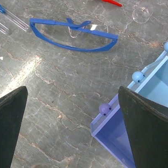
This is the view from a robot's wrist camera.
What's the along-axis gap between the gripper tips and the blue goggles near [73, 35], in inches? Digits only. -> 6.7
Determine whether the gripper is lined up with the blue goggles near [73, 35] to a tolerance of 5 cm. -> No.
